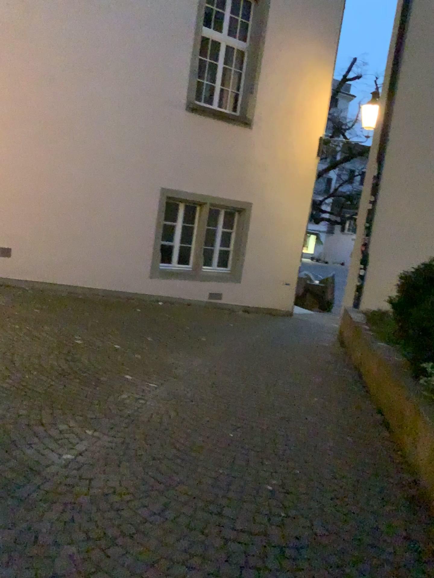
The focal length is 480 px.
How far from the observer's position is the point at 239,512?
251cm

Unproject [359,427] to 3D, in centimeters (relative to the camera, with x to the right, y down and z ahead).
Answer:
(119, 120, 399)

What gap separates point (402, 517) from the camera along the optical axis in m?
2.64

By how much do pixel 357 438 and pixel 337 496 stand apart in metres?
1.03

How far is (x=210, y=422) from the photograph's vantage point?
372cm

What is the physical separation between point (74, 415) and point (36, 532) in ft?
4.40

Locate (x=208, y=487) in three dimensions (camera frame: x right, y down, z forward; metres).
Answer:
(-0.05, 1.17, 2.72)

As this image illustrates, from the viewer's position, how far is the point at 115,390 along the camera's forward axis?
13.5 ft

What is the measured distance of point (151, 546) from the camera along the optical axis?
218cm

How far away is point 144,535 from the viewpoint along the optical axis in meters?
2.25

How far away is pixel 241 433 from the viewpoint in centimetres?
355

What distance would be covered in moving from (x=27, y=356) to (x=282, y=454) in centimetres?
252

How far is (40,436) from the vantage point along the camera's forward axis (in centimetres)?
309

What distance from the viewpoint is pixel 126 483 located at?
2.68 meters

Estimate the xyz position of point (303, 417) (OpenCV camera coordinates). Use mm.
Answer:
(728, 1134, 4027)
